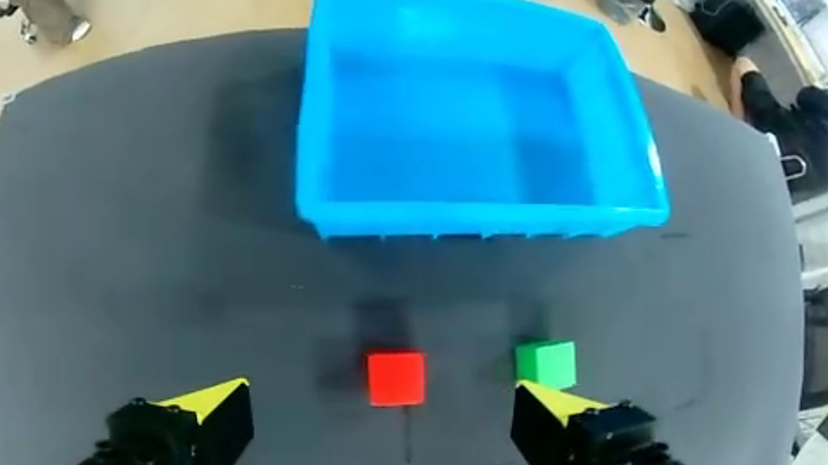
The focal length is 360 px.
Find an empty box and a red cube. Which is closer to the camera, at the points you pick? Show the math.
Empty box: pixel (477, 116), depth ≈ 25.5 cm
Red cube: pixel (398, 377), depth ≈ 19.2 cm
Compare the depths: 19.2 < 25.5
Closer: red cube
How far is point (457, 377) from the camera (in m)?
0.222
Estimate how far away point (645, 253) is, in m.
0.251
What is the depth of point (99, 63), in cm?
24.5
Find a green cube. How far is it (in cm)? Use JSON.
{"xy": [547, 362], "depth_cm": 19.9}
